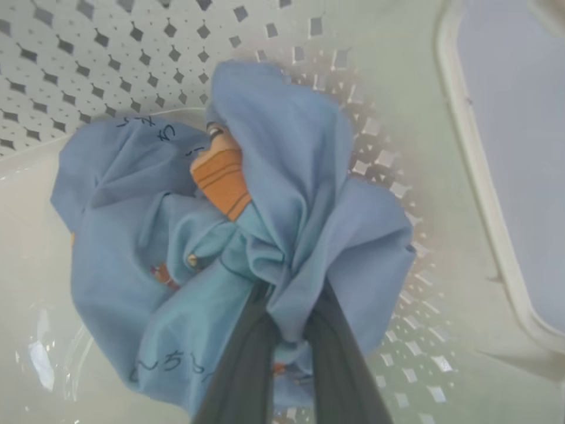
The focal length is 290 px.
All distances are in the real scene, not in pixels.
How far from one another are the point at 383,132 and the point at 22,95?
0.462 ft

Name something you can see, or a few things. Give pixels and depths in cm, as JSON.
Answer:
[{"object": "cream perforated plastic basket", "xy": [42, 58], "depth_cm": 10.7}]

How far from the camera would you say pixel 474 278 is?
0.090 meters

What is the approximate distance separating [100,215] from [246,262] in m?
0.067

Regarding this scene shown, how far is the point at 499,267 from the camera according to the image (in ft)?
0.265

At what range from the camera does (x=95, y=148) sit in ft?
0.464

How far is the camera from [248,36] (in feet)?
0.351

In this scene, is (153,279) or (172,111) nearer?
(153,279)

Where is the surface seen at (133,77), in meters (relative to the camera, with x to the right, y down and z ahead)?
(-0.065, -0.058, 0.130)

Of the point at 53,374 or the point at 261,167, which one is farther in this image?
the point at 53,374

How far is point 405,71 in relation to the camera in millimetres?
83

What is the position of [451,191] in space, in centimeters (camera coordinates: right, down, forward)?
(5.3, -0.7, 8.8)

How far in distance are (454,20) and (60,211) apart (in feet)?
0.562

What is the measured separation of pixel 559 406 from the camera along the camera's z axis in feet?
0.244

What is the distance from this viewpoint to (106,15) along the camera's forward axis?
0.100 m

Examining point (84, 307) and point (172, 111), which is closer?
point (84, 307)

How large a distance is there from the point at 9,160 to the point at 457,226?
20.1 cm

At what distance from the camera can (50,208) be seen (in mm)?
160
